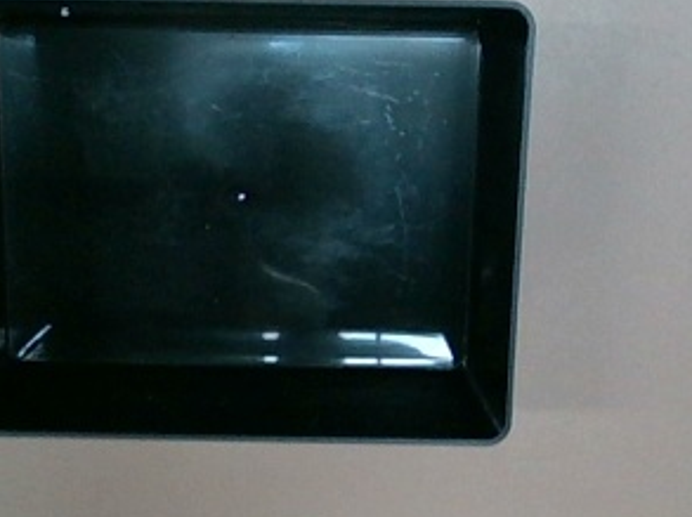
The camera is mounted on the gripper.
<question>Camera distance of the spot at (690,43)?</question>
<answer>57cm</answer>
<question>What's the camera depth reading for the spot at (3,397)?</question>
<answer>54cm</answer>
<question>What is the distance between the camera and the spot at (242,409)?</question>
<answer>54cm</answer>
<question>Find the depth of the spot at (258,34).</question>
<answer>56cm</answer>
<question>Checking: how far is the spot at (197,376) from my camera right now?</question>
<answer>59cm</answer>
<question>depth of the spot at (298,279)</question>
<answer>60cm</answer>
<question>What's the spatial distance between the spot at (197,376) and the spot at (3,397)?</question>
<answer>12cm</answer>
